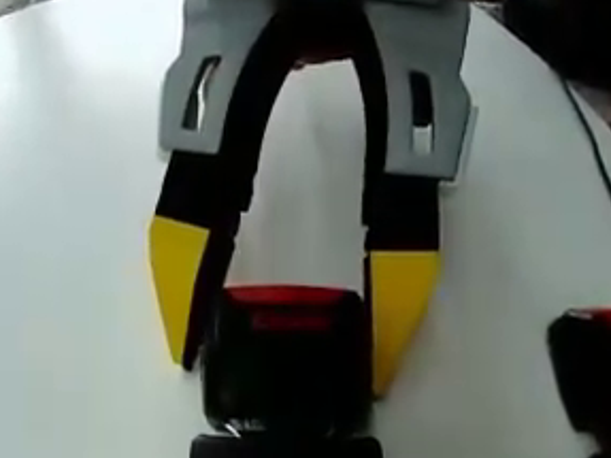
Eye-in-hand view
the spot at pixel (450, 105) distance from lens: 133 mm
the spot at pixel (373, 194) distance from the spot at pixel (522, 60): 319 mm
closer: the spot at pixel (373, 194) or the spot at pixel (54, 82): The spot at pixel (373, 194)
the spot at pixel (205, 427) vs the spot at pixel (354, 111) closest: The spot at pixel (205, 427)
